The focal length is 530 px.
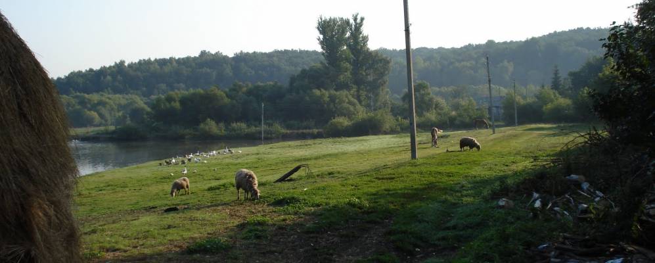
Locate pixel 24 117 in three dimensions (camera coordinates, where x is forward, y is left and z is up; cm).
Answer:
(822, 472, 22)

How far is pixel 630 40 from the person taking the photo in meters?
11.8

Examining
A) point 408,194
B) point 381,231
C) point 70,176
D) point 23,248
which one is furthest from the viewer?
point 408,194

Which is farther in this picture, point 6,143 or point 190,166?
point 190,166

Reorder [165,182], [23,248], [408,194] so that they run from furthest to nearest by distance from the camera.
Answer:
[165,182], [408,194], [23,248]

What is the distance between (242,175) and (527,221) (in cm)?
1004

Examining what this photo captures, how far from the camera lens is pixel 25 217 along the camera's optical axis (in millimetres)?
7645

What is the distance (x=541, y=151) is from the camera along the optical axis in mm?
27094

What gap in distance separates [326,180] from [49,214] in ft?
49.2

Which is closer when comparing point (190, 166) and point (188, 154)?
point (190, 166)

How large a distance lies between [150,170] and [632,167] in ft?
128

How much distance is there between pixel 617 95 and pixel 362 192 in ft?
27.5

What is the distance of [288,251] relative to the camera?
11.0 m

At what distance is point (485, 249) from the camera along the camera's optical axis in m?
9.57

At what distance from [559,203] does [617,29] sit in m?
4.22

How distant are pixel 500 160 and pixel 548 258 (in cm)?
1678

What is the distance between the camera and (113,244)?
37.7 ft

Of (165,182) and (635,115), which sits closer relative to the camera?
(635,115)

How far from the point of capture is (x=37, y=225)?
7910mm

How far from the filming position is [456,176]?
19828 millimetres

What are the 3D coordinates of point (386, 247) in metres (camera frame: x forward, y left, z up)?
(11.38, -1.28, -2.50)

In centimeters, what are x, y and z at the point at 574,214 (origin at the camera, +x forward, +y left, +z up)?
(1097, -514, -173)

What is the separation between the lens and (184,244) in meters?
11.3
